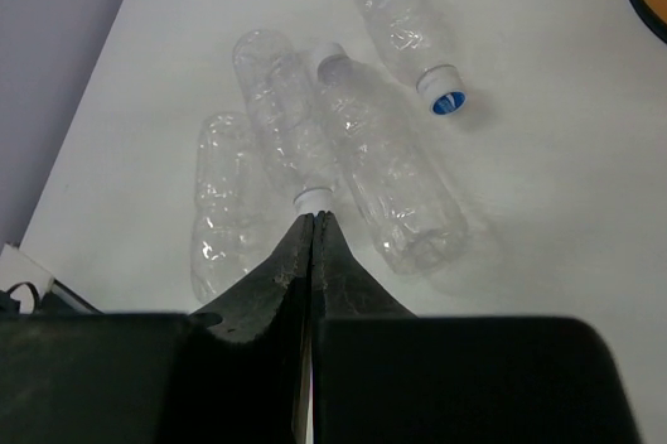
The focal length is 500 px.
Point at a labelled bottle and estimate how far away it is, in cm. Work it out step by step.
Position in the image: (410, 32)
Edge pixels: (369, 32), (432, 0)
Size in the image = √((432 − 369)² + (32 − 0)²) = 71 px
Actual size ≈ 6.3 cm
Distance from the camera = focal length × actual size / size in the image = 500 × 6.3 / 71 = 44.4 cm
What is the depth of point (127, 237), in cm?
58.9
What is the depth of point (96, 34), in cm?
82.2
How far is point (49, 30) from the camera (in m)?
0.770
